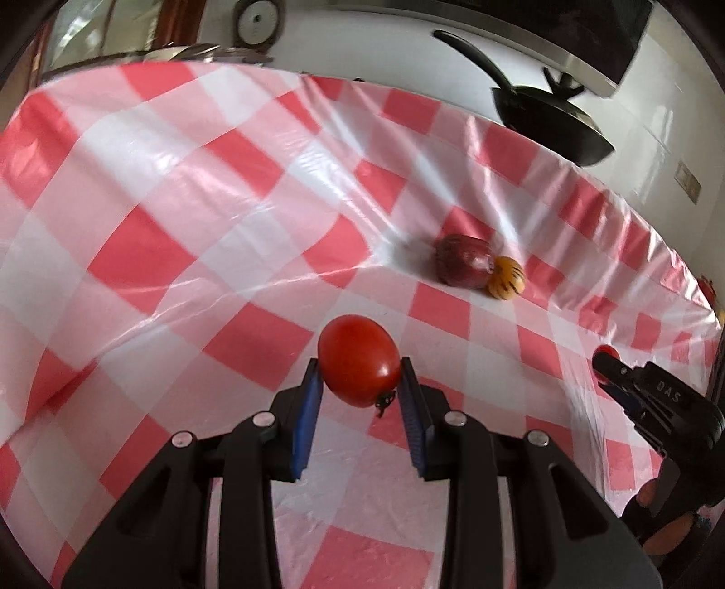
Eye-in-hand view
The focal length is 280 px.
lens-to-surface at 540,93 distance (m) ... 0.332
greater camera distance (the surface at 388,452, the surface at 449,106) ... surface at 449,106
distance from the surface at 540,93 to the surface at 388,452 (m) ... 0.597
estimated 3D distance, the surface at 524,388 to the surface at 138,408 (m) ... 0.272
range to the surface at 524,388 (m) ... 0.193
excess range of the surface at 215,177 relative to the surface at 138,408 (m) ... 0.029
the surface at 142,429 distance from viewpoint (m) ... 0.103
